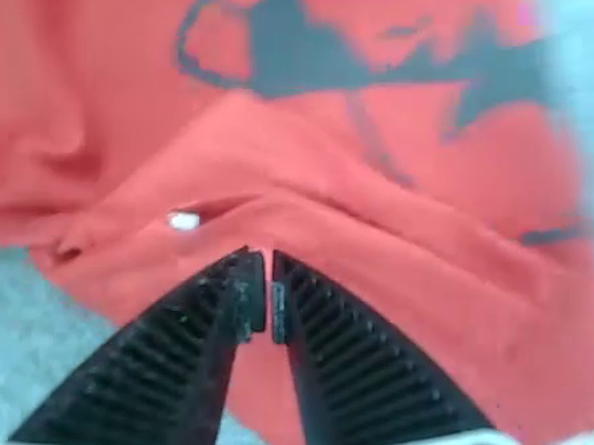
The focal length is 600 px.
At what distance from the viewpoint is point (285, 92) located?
0.153 meters

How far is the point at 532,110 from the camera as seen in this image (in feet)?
0.527

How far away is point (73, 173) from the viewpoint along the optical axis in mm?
154

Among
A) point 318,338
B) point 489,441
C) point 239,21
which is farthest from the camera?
point 239,21

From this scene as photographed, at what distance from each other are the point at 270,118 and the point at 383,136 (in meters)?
0.030

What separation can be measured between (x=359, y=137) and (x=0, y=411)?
0.136 meters

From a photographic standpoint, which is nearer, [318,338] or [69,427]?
[69,427]

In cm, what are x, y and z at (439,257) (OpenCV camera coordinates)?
(4.0, 1.0, 16.9)

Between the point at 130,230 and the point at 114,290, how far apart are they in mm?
17

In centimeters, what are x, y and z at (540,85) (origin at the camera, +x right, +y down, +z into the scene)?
(6.4, -3.6, 15.8)

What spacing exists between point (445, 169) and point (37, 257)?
11.1 cm

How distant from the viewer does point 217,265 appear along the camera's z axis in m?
0.131

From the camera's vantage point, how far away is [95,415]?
0.292ft

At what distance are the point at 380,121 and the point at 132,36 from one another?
0.066m

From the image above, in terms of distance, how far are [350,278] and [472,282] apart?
3.5cm

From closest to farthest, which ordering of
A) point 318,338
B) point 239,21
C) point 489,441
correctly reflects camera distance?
1. point 489,441
2. point 318,338
3. point 239,21

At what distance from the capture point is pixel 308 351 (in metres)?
0.105

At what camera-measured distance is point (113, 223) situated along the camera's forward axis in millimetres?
158

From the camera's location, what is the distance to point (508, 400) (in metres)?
0.188

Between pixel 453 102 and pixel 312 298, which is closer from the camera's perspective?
pixel 312 298

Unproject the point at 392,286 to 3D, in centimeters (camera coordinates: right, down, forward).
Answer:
(2.7, 1.8, 17.0)

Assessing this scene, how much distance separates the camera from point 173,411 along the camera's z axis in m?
0.091
